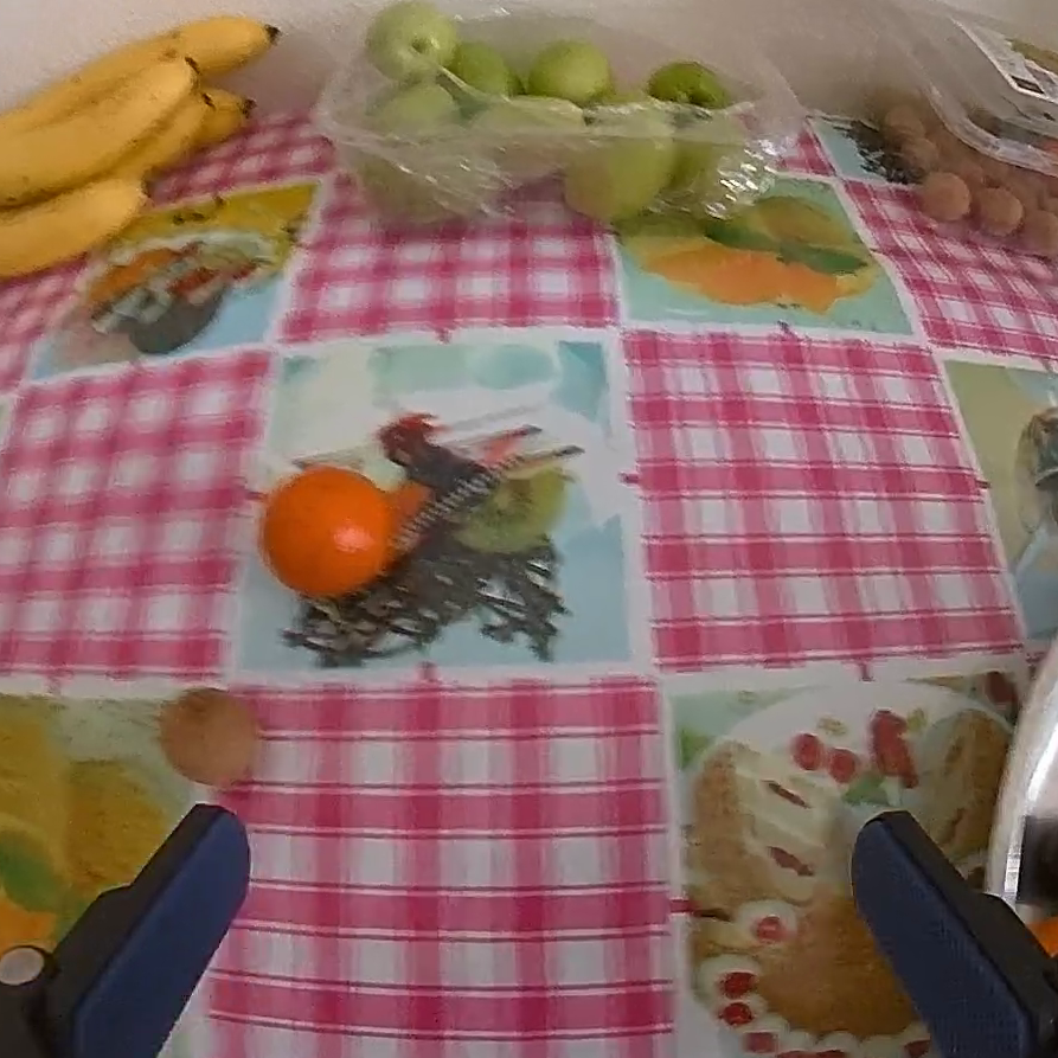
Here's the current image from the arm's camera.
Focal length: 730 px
**Question:** What width must the gripper clear to close on the orange at (325, 519)? Report lengths in centimeters. Round it. Leave out the unit.
**Answer:** 4

**Question:** depth from camera for the orange at (325, 519)
Report lengths in centimeters. Round it. Leave out the unit.
**Answer:** 18

